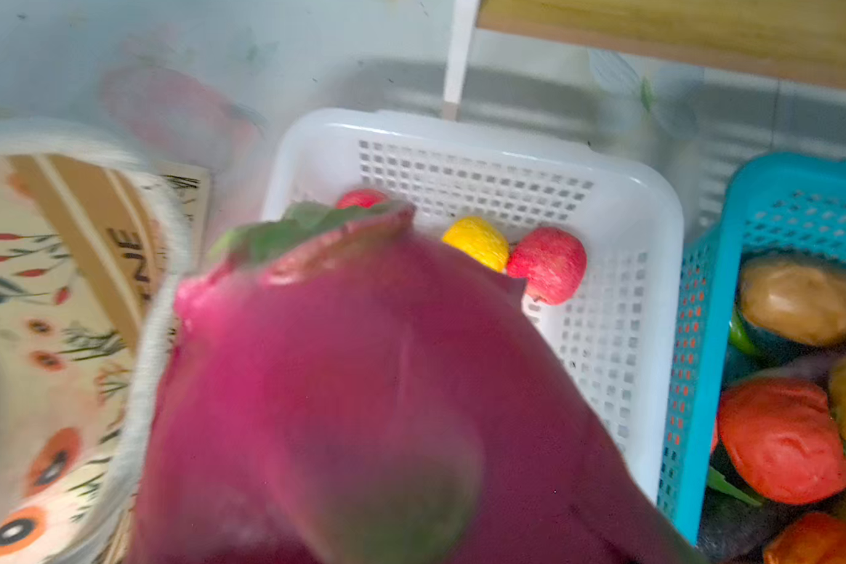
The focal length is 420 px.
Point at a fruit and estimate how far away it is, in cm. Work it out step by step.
Position in the image: (546, 261)
Opposite edges: (515, 248), (581, 280)
Span in the image = sqrt((581 - 515)**2 + (280 - 248)**2) = 73 px
Physical span ~ 5.3 cm
Depth = focal length * physical span / span in the image = 420 * 5.3 / 73 = 30.5 cm
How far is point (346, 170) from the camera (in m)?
0.33
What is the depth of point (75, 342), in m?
0.22
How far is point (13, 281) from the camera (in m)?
0.19
